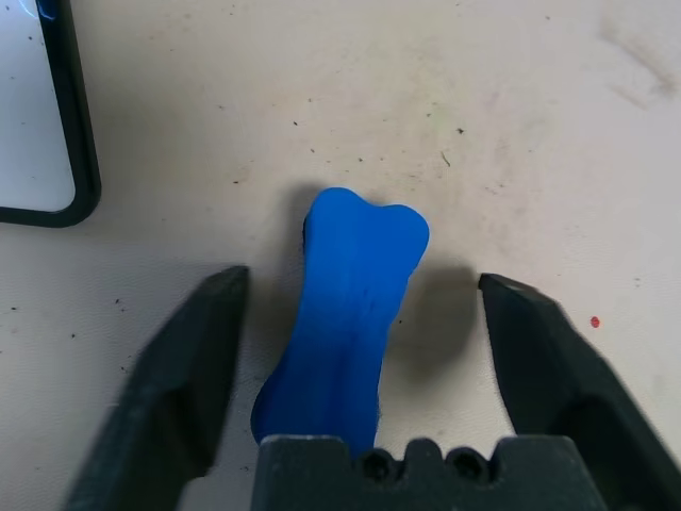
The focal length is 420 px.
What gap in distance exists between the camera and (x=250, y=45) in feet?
0.46

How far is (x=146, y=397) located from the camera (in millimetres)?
72

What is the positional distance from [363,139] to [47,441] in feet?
0.44

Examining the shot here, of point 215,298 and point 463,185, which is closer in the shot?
point 215,298

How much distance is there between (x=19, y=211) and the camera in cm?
12.5

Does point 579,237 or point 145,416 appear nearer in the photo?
point 145,416

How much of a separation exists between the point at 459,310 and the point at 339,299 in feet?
0.16

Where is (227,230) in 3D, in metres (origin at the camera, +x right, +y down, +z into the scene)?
(-0.034, -0.008, 0.134)

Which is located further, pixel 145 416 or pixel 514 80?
pixel 514 80

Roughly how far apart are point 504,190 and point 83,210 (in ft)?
0.45

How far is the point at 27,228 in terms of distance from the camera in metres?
0.13

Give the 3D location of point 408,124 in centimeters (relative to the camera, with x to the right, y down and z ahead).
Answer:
(2.5, -4.5, 14.2)

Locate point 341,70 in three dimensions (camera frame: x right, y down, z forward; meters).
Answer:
(0.002, -0.063, 0.141)

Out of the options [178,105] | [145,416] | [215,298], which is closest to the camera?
[145,416]

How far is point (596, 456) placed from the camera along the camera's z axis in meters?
0.07

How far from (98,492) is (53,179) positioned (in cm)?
10.1

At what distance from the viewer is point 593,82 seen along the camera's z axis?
148 mm

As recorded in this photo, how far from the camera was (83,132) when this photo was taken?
127 mm

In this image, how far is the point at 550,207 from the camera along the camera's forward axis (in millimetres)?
143

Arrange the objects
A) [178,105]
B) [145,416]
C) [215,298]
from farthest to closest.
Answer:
[178,105] → [215,298] → [145,416]

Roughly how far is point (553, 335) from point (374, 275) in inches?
1.83

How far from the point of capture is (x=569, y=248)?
14.3cm

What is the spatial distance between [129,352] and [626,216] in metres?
0.17
